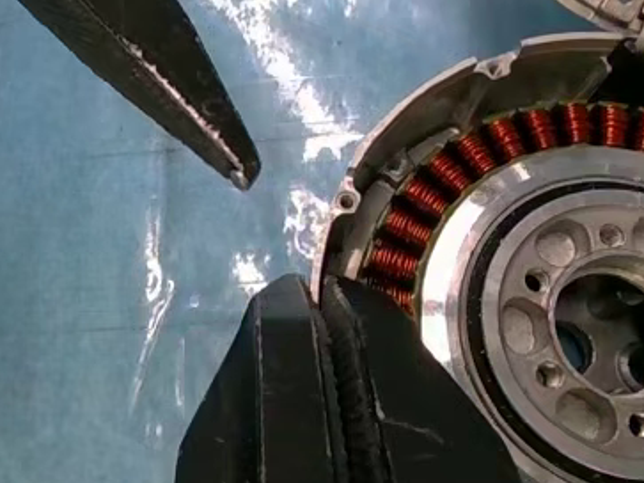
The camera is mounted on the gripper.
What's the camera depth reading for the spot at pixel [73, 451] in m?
approx. 0.147 m

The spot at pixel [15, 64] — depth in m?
approx. 0.170 m

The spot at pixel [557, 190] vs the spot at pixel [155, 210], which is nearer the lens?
the spot at pixel [557, 190]

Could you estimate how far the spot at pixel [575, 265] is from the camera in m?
approx. 0.115 m

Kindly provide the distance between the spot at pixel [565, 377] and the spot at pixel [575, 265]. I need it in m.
approx. 0.018 m

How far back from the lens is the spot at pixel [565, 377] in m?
approx. 0.110 m

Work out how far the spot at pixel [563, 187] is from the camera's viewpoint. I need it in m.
approx. 0.116 m

